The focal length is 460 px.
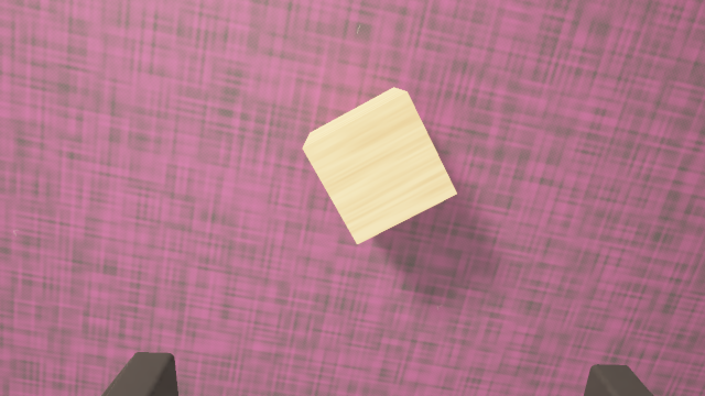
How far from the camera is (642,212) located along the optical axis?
0.980 ft

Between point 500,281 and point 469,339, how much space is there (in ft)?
0.156

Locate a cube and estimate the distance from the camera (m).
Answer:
[378,164], 0.228 m

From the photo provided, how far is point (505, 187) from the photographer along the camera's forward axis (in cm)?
29.2

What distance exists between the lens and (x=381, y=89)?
27.4 cm

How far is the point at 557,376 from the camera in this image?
33.0 cm

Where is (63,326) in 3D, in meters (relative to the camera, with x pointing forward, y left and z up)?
(0.310, 0.194, -0.086)

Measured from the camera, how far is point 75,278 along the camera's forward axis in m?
0.301

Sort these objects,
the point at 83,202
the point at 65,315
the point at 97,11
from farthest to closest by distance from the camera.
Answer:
1. the point at 65,315
2. the point at 83,202
3. the point at 97,11

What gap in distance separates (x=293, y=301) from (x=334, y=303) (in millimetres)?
27

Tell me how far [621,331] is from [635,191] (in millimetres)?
101

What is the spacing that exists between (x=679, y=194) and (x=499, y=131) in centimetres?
12.6

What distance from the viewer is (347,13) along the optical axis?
26.2cm

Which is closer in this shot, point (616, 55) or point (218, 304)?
point (616, 55)

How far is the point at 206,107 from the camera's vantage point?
0.899 ft

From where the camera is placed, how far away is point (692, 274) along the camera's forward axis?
31.1 centimetres

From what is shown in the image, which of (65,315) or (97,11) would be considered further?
(65,315)

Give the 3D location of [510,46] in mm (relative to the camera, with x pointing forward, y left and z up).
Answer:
(269, -92, 88)
